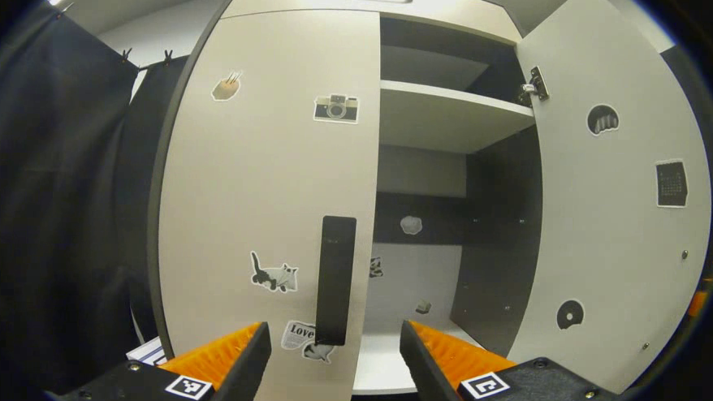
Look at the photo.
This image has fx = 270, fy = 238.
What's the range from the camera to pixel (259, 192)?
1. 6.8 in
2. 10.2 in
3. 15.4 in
2
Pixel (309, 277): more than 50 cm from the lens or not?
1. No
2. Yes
1
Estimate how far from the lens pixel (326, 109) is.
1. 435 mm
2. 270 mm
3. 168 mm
2
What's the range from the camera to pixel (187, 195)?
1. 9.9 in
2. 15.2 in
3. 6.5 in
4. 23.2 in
1
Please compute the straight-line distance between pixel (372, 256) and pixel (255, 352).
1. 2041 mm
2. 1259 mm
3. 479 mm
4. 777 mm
3
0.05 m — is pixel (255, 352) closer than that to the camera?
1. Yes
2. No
2
